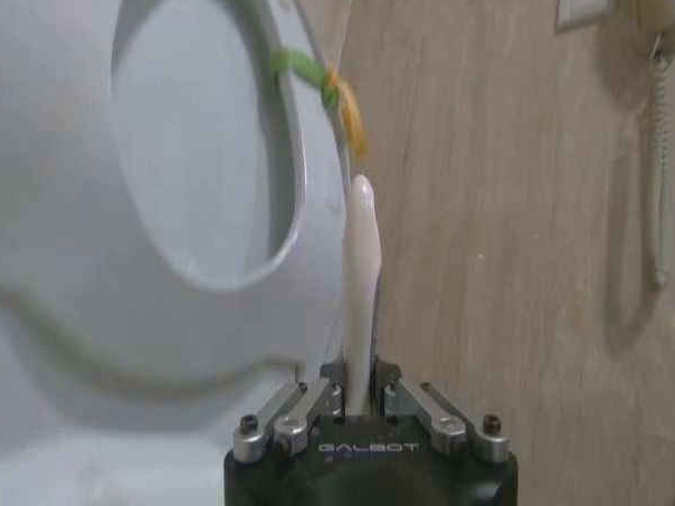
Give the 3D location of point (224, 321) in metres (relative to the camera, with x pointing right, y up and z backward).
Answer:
(-0.110, -0.049, -0.351)

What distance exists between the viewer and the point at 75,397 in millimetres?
283

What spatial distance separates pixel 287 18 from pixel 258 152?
0.149m

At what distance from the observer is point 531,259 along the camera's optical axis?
62.3 centimetres

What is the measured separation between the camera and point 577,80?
0.647 meters

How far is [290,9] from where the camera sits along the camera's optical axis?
502 mm

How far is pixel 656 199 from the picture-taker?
50.1 centimetres

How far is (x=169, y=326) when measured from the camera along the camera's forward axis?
1.025ft

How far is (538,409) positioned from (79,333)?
1.974 ft

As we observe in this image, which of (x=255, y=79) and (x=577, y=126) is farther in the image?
(x=577, y=126)

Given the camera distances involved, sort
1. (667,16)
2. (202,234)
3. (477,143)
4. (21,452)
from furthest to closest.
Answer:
(477,143)
(667,16)
(202,234)
(21,452)

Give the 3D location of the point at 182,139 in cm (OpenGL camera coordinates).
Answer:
(-16.5, 9.1, -38.9)

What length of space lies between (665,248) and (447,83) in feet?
1.571

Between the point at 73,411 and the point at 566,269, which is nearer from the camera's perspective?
the point at 73,411

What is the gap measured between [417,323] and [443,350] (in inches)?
2.66

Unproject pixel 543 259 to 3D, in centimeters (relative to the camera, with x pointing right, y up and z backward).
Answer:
(35.1, -0.8, -61.1)

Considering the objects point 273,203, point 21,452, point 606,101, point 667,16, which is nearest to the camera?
point 21,452

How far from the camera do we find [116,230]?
0.887 ft

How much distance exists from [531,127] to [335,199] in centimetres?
44.1

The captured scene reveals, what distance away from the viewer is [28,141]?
0.236 m

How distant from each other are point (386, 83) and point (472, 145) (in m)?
0.290

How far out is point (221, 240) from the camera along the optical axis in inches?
15.95

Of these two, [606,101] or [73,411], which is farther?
[606,101]
